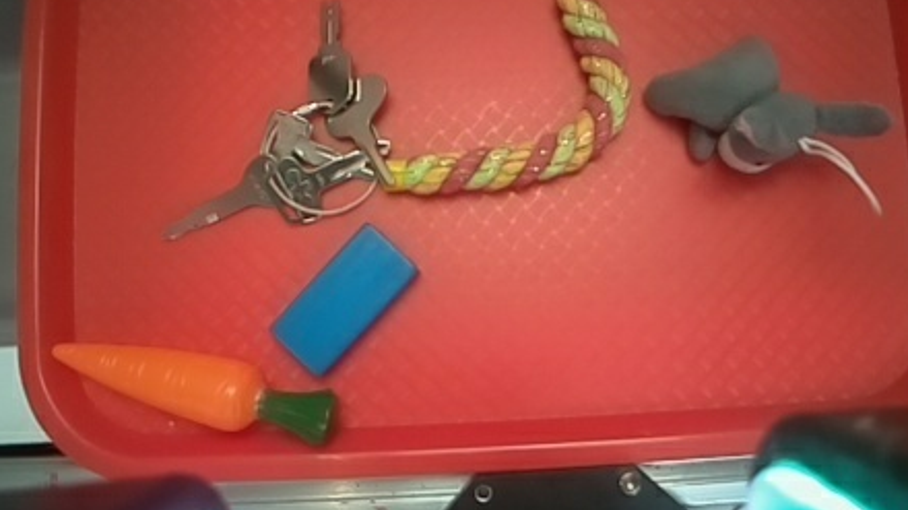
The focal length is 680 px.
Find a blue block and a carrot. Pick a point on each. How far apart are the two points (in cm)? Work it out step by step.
Blue block: pixel (345, 300), depth ≈ 27.1 cm
Carrot: pixel (190, 385), depth ≈ 26.4 cm
Offset in the image plane ≈ 6.9 cm
Depth offset = 27.1 - 26.4 = 0.7 cm
Distance = √(offset in the image plane² + depth offset²) = √(6.9² + 0.7²) = 6.9 cm
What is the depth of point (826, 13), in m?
0.287
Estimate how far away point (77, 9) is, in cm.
28.7
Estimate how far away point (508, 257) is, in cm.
27.9
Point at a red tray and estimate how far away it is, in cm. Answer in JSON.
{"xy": [500, 449], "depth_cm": 25.8}
